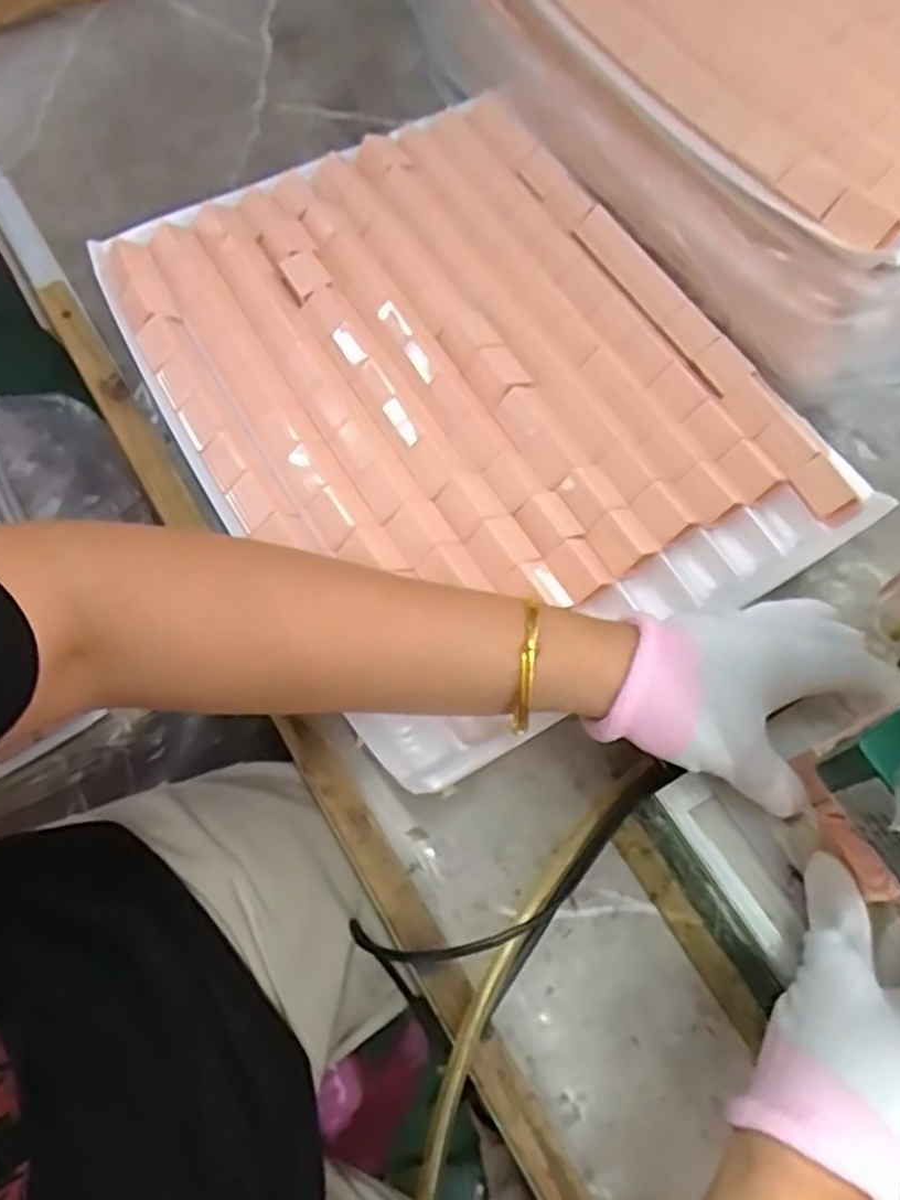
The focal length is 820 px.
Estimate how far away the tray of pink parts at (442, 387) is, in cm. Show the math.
Opposite edges: (93, 245), (893, 503)
Real span ≈ 49.8 cm
Span in the image = √((893 - 93)² + (503 - 245)²) = 841 px
Depth = focal length × real span / span in the image = 820 × 49.8 / 841 = 48.6 cm
